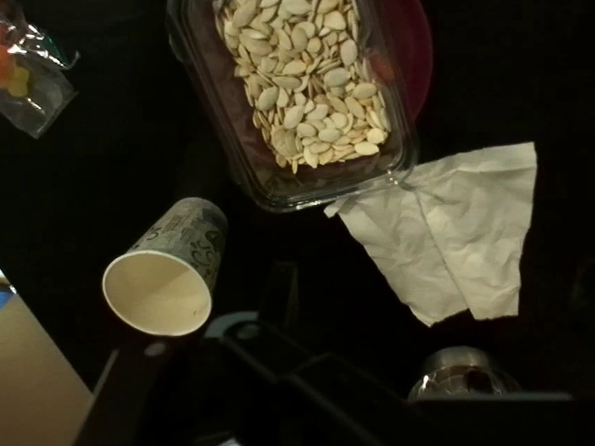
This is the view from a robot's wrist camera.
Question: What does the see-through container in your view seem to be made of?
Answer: It seems to be made of clear plastic.

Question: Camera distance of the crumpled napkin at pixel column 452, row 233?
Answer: 48 centimetres

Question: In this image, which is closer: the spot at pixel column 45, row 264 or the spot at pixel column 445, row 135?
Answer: the spot at pixel column 445, row 135

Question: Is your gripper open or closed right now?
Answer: Hard to tell, too dark

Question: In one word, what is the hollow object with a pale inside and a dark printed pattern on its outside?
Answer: Cup

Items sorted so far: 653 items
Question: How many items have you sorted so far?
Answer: 653 items

